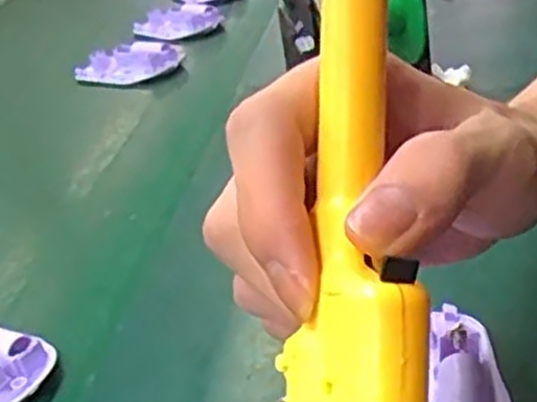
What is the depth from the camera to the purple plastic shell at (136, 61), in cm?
69.4
